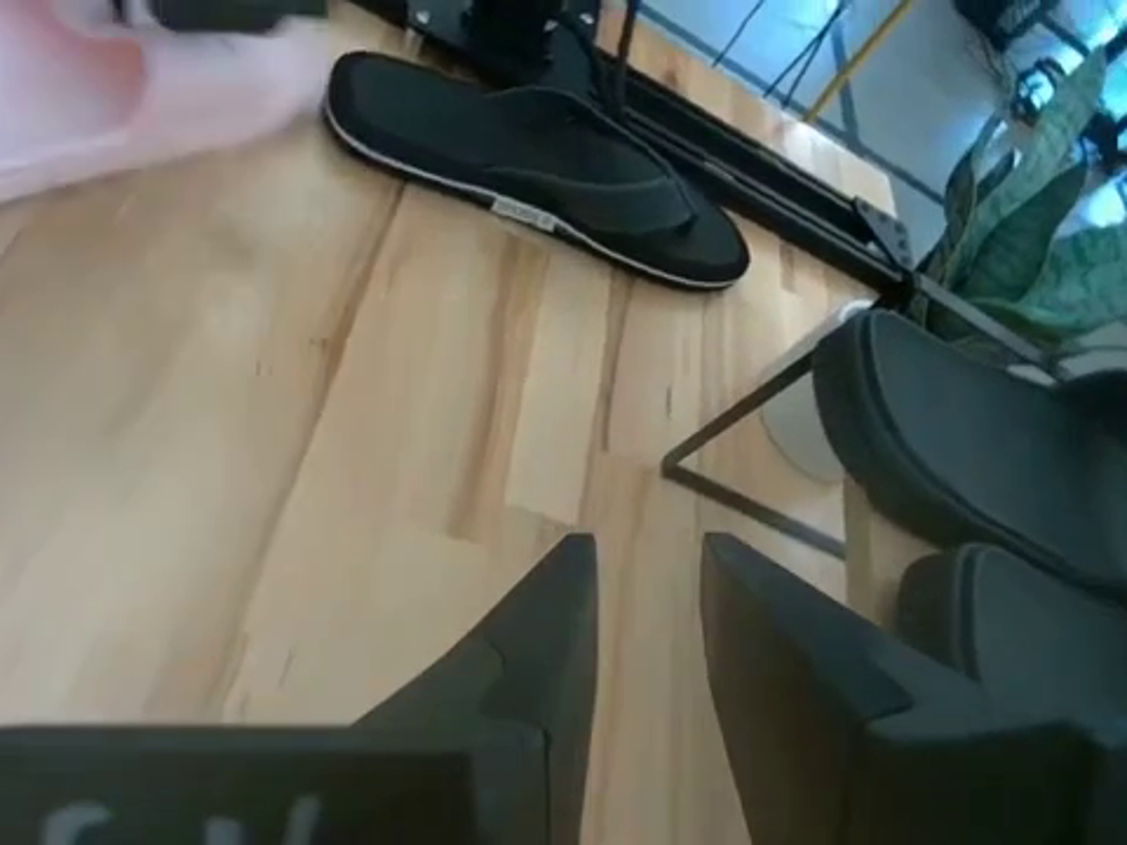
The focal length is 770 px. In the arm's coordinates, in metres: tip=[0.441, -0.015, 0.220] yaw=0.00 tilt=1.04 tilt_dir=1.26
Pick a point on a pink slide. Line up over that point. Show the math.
Pink slide: at (15, 97)
Going straight down, the gripper lands at: (331, 796)
Offset right in the picture ≈ -0.199 m
Offset up in the picture ≈ 0.273 m
Picture right, in the arm's axes = (cos(yaw), sin(yaw)) = (cos(0.00), sin(0.00)) = (1.000, 0.000)
Picture up, in the arm's axes = (-sin(yaw), cos(yaw)) = (0.000, 1.000)
Move = offset right × picture right + offset up × picture up = -0.199 × (1.000, 0.000) + 0.273 × (0.000, 1.000) = (-0.199, 0.273) m
Target = tip + move = (0.441, -0.015) + (-0.199, 0.273) = (0.242, 0.258) m
Distance to move = √((-0.199)² + 0.273²) = 0.338 m
Lined up before the move (within 0.02 m)? 0.338 ≥ 0.02, so no
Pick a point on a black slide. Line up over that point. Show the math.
Black slide: at (527, 151)
Going straight down, the gripper lands at: (331, 796)
Offset right in the picture ≈ 0.039 m
Offset up in the picture ≈ 0.347 m
Picture right, in the arm's axes = (cos(yaw), sin(yaw)) = (cos(0.00), sin(0.00)) = (1.000, 0.000)
Picture up, in the arm's axes = (-sin(yaw), cos(yaw)) = (0.000, 1.000)
Move = offset right × picture right + offset up × picture up = 0.039 × (1.000, 0.000) + 0.347 × (0.000, 1.000) = (0.039, 0.347) m
Target = tip + move = (0.441, -0.015) + (0.039, 0.347) = (0.480, 0.332) m
Distance to move = √(0.039² + 0.347²) = 0.349 m
Lined up before the move (within 0.02 m)? 0.349 ≥ 0.02, so no
